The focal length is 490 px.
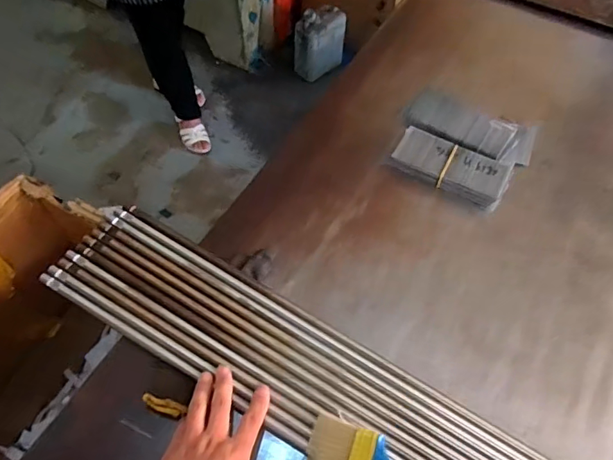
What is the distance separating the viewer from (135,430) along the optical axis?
1.740ft

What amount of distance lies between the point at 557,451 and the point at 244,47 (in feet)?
5.813

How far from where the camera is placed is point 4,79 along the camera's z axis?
1.790 m

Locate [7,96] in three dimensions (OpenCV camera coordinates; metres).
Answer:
(-1.069, -0.478, 1.760)

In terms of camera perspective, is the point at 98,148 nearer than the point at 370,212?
No

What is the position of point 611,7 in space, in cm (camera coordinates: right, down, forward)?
(76.2, -55.6, 122.9)

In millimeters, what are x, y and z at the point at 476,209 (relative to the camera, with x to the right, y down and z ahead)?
(244, -30, 707)

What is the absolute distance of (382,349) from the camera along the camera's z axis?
574 mm

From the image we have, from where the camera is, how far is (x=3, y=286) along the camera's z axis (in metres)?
0.933

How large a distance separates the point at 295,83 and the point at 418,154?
138.9 centimetres

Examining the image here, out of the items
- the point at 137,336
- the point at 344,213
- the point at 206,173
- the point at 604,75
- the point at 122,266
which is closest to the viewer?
the point at 137,336

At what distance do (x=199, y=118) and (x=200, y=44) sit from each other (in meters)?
0.407

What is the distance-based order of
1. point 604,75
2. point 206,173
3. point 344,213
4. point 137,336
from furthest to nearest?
point 206,173
point 604,75
point 344,213
point 137,336

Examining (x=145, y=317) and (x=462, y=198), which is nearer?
(x=145, y=317)

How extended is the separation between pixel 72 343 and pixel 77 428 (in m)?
0.761

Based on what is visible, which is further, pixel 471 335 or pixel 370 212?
pixel 370 212

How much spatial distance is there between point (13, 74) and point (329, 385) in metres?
1.831

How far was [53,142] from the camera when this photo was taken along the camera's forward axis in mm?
1753

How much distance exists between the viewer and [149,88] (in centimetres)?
183.5

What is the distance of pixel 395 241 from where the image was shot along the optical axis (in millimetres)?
675

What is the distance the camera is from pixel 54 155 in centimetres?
172.8

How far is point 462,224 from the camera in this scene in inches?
27.39

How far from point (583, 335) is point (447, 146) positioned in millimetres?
312
